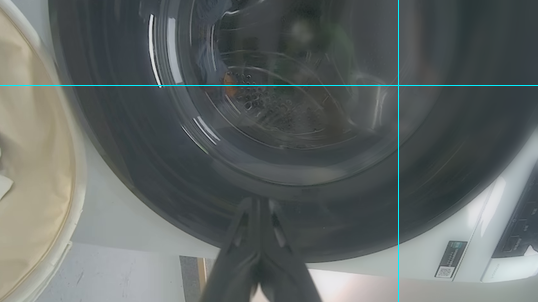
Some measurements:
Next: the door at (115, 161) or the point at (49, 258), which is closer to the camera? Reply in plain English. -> When the door at (115, 161) and the point at (49, 258) are compared by distance to the camera, the closer is the point at (49, 258).
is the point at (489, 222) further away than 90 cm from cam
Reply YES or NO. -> NO
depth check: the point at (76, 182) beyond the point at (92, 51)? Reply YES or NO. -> YES
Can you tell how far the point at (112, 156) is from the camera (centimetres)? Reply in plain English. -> From the lens, the point at (112, 156) is about 37.8 cm away.
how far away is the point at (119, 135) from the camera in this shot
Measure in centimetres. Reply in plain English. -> Seen from the camera, the point at (119, 135) lies at a depth of 36.9 cm.
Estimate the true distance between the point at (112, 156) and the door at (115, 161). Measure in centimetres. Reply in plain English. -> Measured in 3D, the distance from the point at (112, 156) to the door at (115, 161) is 0.7 cm.
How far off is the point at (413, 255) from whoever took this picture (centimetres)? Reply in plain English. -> The point at (413, 255) appears at a camera distance of 44.1 cm.
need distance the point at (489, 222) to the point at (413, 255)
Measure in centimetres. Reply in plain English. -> The real-world distance between the point at (489, 222) and the point at (413, 255) is approximately 10.6 cm.
